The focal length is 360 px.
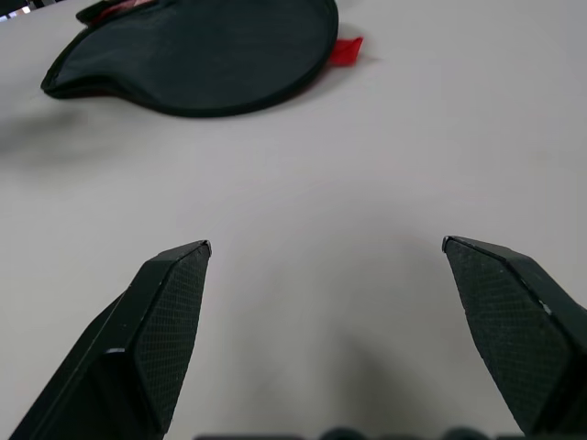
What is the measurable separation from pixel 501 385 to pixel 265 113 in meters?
0.203

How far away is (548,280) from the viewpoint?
71mm

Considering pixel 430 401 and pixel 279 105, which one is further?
pixel 279 105

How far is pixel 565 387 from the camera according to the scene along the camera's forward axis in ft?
0.197

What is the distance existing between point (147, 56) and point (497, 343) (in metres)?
0.335

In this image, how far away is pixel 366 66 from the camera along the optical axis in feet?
0.829

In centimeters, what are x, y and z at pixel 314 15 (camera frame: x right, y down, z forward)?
(2.1, -17.3, 29.9)

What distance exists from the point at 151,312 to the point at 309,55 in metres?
0.250

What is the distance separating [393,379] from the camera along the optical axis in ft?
0.380

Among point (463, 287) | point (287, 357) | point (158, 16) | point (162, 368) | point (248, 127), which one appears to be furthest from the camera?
point (158, 16)

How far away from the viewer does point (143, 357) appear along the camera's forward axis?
0.203ft

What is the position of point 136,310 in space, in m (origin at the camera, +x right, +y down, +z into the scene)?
(-0.028, 0.016, 0.065)

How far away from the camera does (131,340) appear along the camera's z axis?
0.060m

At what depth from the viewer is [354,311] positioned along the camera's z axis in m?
0.132

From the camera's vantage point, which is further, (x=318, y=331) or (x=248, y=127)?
(x=248, y=127)

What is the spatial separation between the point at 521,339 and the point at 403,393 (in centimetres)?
5.4

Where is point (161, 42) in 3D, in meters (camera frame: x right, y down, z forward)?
(-0.115, -0.162, 0.323)

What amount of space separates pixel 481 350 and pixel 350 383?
0.050 m

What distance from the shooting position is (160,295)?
0.069 m

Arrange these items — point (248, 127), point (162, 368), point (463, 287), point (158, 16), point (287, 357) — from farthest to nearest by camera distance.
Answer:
point (158, 16) → point (248, 127) → point (287, 357) → point (463, 287) → point (162, 368)

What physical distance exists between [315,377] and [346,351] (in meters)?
0.014

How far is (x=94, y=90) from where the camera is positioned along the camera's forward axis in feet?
0.969
